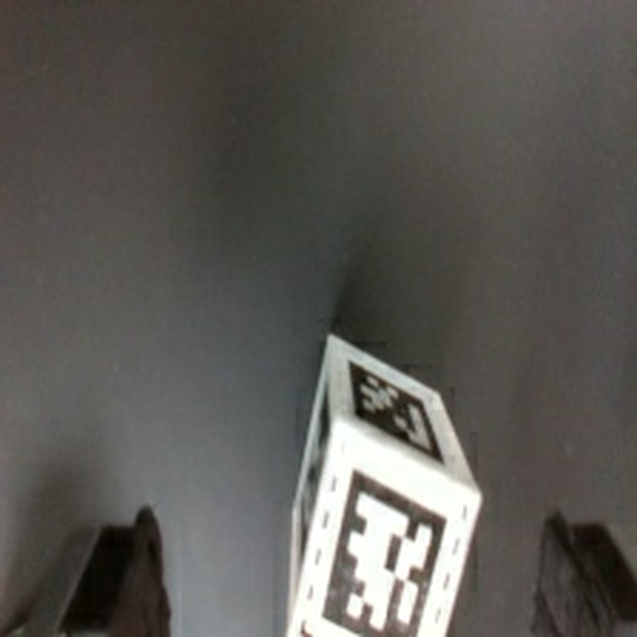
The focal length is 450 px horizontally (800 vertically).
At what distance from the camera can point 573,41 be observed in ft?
0.345

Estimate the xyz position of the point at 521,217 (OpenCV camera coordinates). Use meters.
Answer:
(0.049, -0.013, 0.112)

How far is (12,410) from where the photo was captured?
0.117 meters

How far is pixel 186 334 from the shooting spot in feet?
0.377

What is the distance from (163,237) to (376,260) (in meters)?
0.053

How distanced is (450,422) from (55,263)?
0.103 metres

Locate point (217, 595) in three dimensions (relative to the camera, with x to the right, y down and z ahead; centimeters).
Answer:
(-3.0, 4.5, 12.6)

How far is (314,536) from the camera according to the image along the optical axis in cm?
9.1

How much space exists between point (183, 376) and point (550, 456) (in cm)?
9.8

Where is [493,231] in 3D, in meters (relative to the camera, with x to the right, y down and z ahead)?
(0.042, -0.011, 0.112)

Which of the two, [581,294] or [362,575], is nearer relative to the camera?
[362,575]

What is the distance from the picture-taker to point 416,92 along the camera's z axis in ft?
0.350

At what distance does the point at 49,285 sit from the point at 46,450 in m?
0.026

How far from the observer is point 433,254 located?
0.370 ft

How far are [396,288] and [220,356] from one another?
0.046 metres

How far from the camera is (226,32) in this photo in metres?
0.104

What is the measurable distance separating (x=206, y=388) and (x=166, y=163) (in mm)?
33

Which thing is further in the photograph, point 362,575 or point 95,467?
point 95,467

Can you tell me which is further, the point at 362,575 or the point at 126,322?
the point at 126,322

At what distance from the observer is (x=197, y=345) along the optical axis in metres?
0.115

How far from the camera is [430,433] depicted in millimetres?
101
